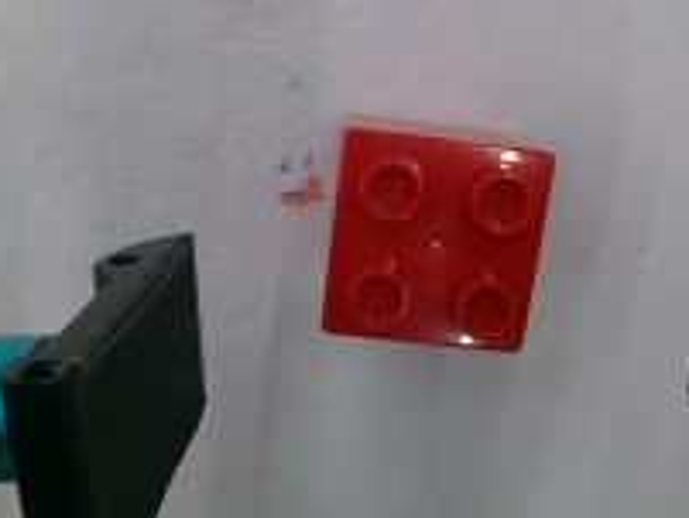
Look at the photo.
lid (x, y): Can't see any lid.
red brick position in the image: (440,238)
